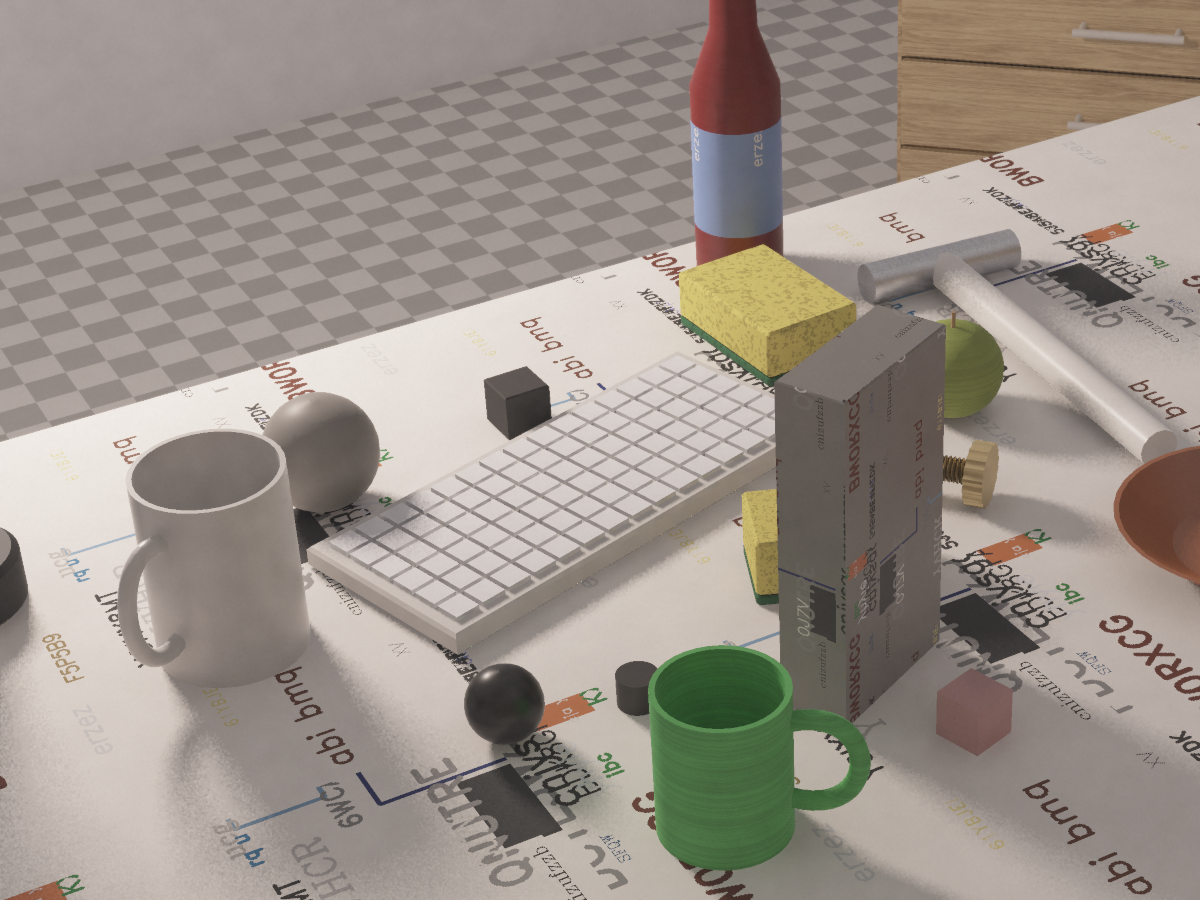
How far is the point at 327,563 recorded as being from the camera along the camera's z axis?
138.1cm

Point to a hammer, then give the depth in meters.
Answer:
[1016,330], 1.543 meters

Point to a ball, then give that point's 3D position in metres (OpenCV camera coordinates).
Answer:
[504, 703], at (-0.048, 0.127, 1.225)

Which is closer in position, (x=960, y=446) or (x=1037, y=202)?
(x=960, y=446)

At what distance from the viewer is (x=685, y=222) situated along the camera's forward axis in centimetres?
352.8

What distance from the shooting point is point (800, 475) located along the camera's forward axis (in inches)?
46.57

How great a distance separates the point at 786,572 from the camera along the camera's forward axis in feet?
4.00

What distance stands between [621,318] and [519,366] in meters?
0.09

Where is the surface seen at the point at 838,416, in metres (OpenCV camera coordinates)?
(0.112, -0.016, 1.150)

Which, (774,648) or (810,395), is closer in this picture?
(810,395)

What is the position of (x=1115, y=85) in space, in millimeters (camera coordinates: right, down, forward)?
(684, -484, 3246)

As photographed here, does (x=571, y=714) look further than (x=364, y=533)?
No

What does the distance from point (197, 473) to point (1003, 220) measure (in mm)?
663

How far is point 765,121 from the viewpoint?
1.60 metres

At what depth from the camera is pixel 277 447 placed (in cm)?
129.8

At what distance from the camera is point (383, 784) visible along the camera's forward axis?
1.23m

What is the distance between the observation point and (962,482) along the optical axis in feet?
4.57

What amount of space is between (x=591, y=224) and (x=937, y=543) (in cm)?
231.0

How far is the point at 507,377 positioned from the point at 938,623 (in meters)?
0.35
